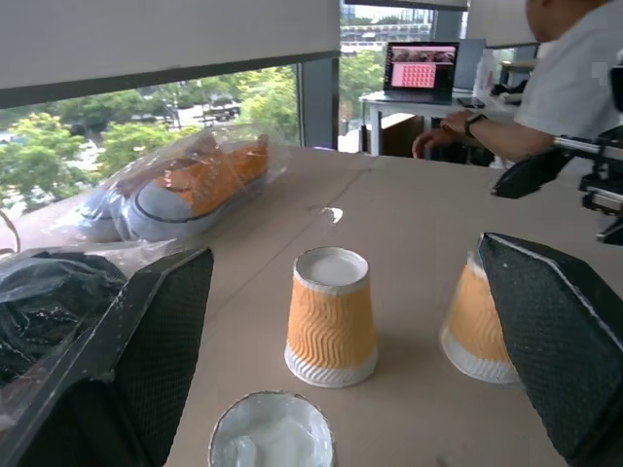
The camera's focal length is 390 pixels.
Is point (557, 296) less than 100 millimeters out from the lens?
yes
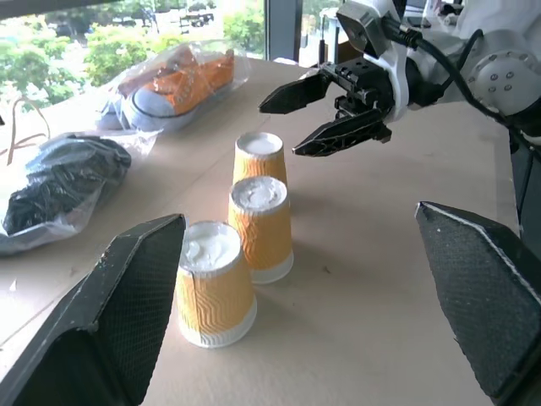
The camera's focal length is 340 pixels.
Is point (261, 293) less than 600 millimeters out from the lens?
yes
